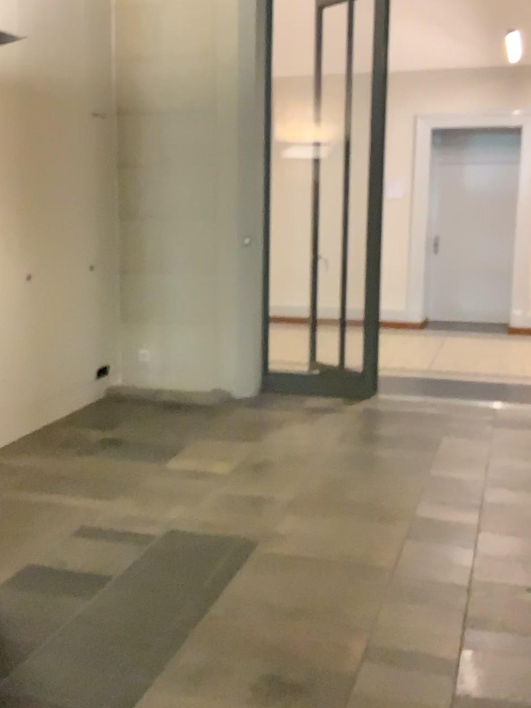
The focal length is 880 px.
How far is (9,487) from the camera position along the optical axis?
4.57 m

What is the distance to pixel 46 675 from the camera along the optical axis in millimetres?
2843

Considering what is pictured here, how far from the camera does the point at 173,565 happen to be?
12.1 feet

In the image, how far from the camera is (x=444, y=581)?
3.59 meters

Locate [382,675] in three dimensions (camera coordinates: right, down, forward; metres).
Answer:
(0.38, 1.03, 2.88)

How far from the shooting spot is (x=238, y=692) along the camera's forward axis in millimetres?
2763

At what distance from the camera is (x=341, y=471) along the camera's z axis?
4980 millimetres

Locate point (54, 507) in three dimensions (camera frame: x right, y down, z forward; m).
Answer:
(-1.03, 0.75, 4.30)

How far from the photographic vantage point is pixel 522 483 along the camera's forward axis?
189 inches

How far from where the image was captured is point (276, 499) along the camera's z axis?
4.50m

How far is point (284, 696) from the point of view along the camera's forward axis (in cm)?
275
